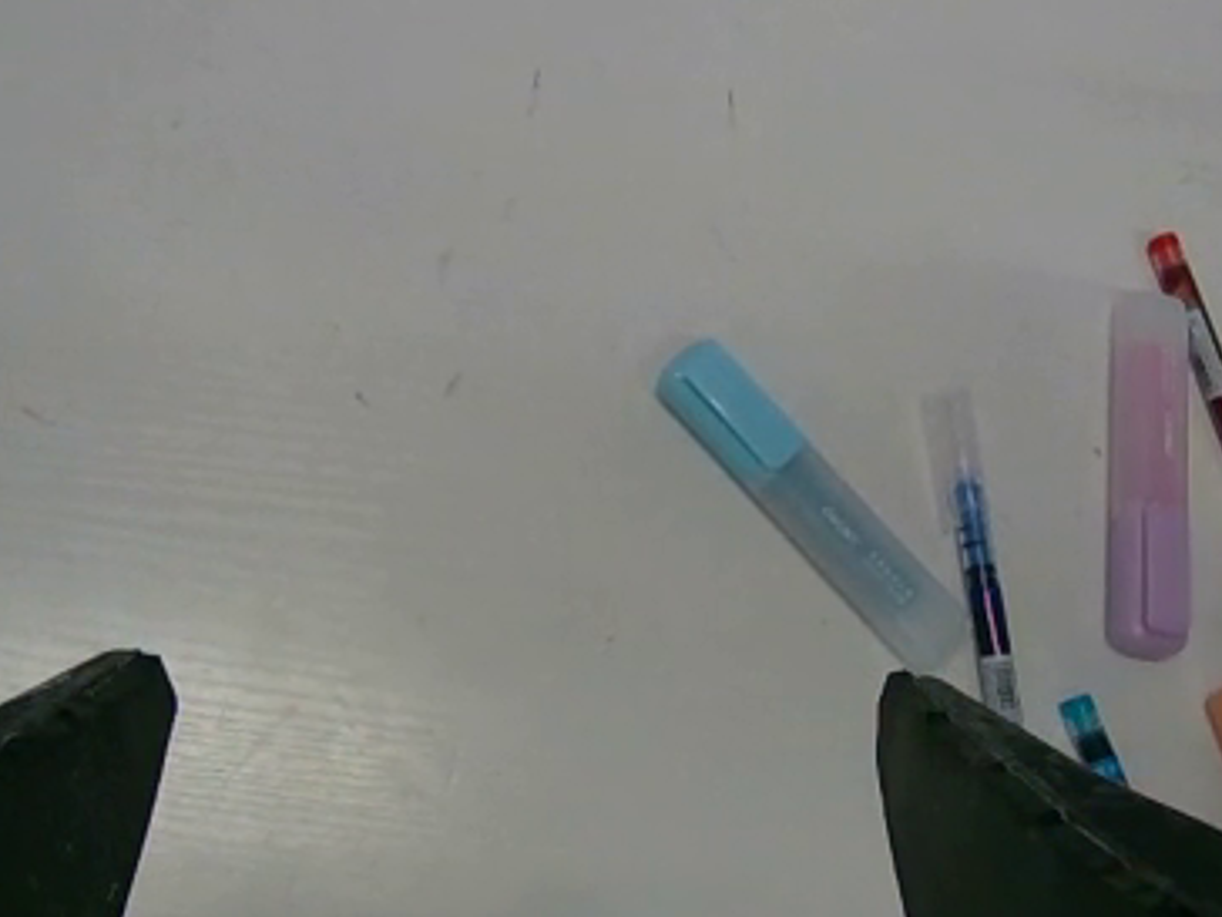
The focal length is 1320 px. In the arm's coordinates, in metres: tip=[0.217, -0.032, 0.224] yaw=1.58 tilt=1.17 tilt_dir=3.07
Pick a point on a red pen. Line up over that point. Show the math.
Red pen: pixel (1213, 374)
Where the gripper would land: (398, 823)
Offset right in the picture ≈ 0.255 m
Offset up in the picture ≈ 0.147 m
Picture right, in the arm's axes = (cos(yaw), sin(yaw)) = (cos(1.58), sin(1.58)) = (-0.009, 1.000)
Picture up, in the arm's axes = (-sin(yaw), cos(yaw)) = (-1.000, -0.009)
Move = offset right · picture right + offset up · picture up = 0.255 · (-0.009, 1.000) + 0.147 · (-1.000, -0.009) = (-0.149, 0.254) m
New position = tip + move = (0.217, -0.032) + (-0.149, 0.254) = (0.068, 0.222) m
Length of the move = √((-0.149)² + 0.254²) = 0.294 m
Lined up before moving (within 0.02 m)? 0.294 ≥ 0.02, so no
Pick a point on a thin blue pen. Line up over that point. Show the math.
Thin blue pen: pixel (951, 424)
Where the gripper would land: (398, 823)
Offset right in the picture ≈ 0.165 m
Offset up in the picture ≈ 0.124 m
Picture right, in the arm's axes = (cos(yaw), sin(yaw)) = (cos(1.58), sin(1.58)) = (-0.009, 1.000)
Picture up, in the arm's axes = (-sin(yaw), cos(yaw)) = (-1.000, -0.009)
Move = offset right · picture right + offset up · picture up = 0.165 · (-0.009, 1.000) + 0.124 · (-1.000, -0.009) = (-0.125, 0.164) m
New position = tip + move = (0.217, -0.032) + (-0.125, 0.164) = (0.092, 0.132) m
Length of the move = √((-0.125)² + 0.164²) = 0.206 m
Lined up before moving (within 0.02 m)? 0.206 ≥ 0.02, so no
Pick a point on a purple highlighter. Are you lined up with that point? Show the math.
Purple highlighter: pixel (1146, 518)
Where the gripper would land: (398, 823)
Offset right in the picture ≈ 0.221 m
Offset up in the picture ≈ 0.094 m
Picture right, in the arm's axes = (cos(yaw), sin(yaw)) = (cos(1.58), sin(1.58)) = (-0.009, 1.000)
Picture up, in the arm's axes = (-sin(yaw), cos(yaw)) = (-1.000, -0.009)
Move = offset right · picture right + offset up · picture up = 0.221 · (-0.009, 1.000) + 0.094 · (-1.000, -0.009) = (-0.096, 0.220) m
New position = tip + move = (0.217, -0.032) + (-0.096, 0.220) = (0.121, 0.188) m
Length of the move = √((-0.096)² + 0.220²) = 0.240 m
Lined up (within 0.02 m)? 0.240 ≥ 0.02, so no
